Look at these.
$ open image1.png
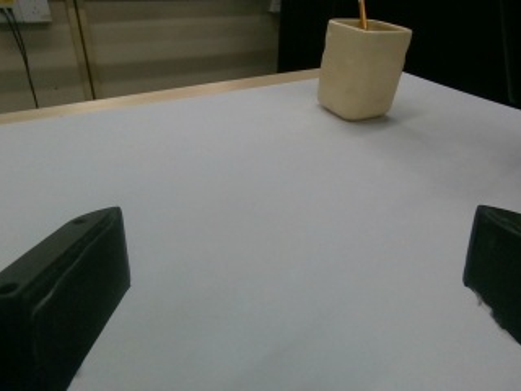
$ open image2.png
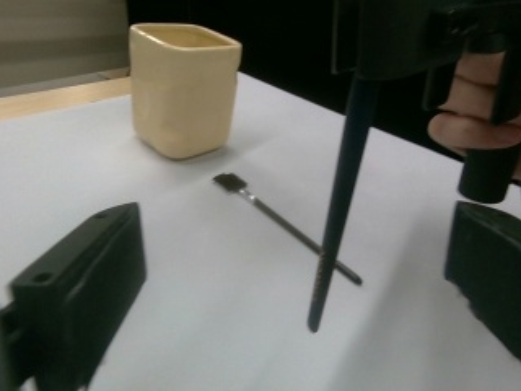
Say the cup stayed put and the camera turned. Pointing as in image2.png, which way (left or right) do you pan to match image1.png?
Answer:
left
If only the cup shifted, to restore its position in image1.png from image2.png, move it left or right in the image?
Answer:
right
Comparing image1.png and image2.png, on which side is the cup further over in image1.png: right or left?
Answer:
right
